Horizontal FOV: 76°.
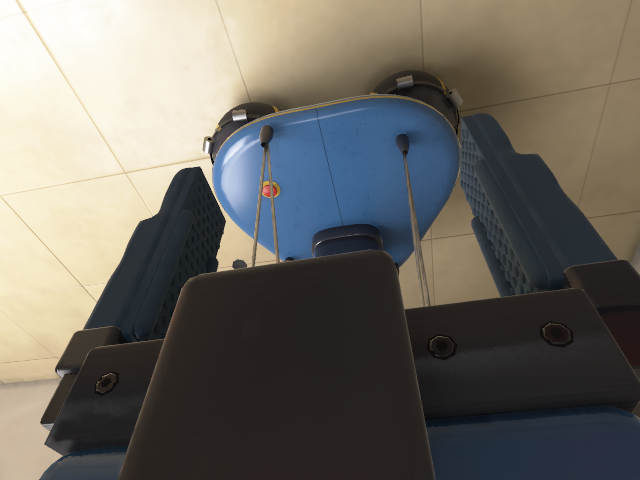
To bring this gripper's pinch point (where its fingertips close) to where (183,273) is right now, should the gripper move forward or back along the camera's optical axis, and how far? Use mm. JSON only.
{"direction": "back", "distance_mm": 29}

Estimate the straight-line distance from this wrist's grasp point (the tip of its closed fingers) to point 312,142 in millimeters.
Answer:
724

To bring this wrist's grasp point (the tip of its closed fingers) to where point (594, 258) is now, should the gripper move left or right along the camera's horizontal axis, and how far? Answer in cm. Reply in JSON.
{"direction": "right", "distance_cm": 5.3}

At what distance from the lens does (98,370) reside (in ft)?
0.258

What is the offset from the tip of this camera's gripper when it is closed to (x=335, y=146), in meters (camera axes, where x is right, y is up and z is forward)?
(0.028, 0.172, 0.706)

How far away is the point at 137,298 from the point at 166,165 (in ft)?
3.987

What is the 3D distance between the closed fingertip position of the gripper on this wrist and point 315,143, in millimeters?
725

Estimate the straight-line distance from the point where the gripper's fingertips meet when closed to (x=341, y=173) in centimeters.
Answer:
76.2

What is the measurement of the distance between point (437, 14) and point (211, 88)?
577mm

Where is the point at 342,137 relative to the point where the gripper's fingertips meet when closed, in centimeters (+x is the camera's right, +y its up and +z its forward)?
(4.2, 18.7, 69.2)

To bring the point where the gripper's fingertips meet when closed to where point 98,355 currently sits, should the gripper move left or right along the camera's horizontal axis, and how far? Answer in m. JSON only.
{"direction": "left", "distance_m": 0.049}

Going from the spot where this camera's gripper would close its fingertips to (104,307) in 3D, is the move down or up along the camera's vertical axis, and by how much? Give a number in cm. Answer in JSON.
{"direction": "down", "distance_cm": 4.3}

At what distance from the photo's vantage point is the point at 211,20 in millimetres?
952

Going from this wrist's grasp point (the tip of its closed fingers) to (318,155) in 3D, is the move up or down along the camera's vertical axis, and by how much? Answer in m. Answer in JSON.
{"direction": "up", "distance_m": 0.156}

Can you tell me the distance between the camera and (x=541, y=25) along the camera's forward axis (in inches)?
36.99

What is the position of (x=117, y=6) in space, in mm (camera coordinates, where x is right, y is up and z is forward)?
(-465, 536, 938)

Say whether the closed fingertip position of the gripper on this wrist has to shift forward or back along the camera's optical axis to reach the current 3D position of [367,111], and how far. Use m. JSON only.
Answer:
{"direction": "forward", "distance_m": 0.655}

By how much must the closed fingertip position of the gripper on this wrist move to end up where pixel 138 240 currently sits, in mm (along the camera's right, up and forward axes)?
(-60, -25, -31)

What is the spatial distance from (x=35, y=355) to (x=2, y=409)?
37.1 centimetres

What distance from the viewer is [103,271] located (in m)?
1.553
